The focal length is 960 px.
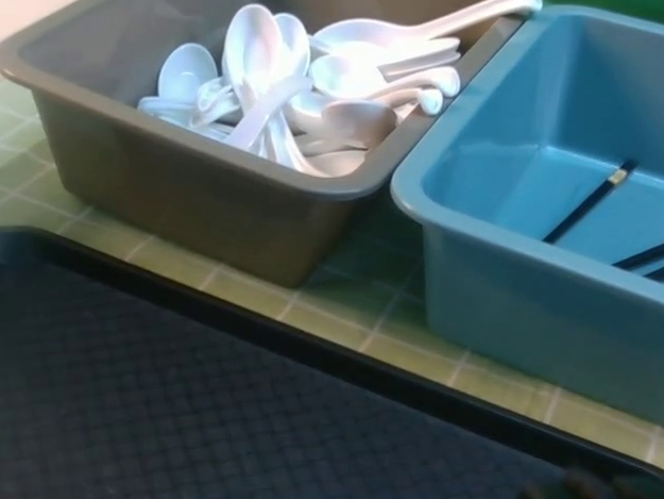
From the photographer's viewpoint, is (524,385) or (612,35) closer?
(524,385)

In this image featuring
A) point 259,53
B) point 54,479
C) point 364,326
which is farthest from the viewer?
point 259,53

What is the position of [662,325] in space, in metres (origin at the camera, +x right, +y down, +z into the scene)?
(0.136, 0.032, 0.415)

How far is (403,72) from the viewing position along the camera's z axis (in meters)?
0.64

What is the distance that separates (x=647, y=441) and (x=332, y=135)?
0.25 m

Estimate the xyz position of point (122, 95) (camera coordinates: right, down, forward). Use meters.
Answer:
(-0.132, -0.098, 0.605)

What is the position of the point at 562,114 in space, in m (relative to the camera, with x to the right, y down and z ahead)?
(0.149, -0.087, 0.653)

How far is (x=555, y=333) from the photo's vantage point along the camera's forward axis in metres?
0.45

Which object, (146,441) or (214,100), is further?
(214,100)

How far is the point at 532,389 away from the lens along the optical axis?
47.4 centimetres

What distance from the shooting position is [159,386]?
44.2 centimetres

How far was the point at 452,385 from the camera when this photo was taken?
46.9 cm

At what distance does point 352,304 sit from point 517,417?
112 millimetres

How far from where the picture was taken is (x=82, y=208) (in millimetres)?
551

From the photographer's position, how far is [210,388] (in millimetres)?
444

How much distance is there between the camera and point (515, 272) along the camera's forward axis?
43.3 cm

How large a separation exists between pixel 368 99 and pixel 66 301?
20.5cm

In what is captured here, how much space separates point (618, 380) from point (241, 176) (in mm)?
199

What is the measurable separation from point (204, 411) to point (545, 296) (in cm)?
16.0

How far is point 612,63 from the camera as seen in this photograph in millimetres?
624

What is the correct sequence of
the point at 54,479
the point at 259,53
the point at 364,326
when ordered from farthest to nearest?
the point at 259,53 → the point at 364,326 → the point at 54,479

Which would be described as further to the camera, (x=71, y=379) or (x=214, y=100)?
(x=214, y=100)

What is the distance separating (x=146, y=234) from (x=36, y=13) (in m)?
0.22
